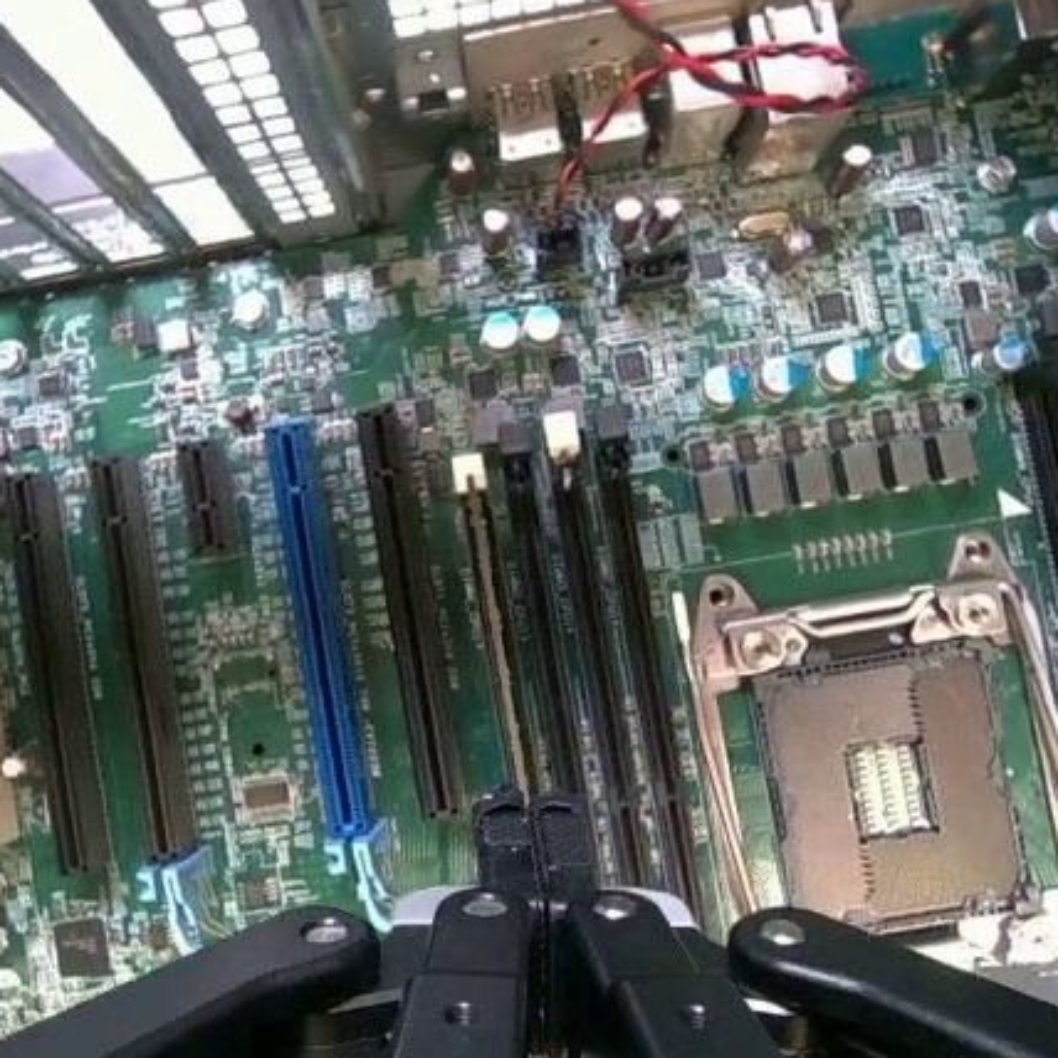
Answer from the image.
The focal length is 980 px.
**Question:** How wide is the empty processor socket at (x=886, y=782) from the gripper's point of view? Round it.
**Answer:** about 5 cm

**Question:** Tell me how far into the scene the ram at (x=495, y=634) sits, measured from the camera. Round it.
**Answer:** about 21 cm

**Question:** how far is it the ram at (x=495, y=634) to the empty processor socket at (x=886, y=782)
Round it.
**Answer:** about 9 cm

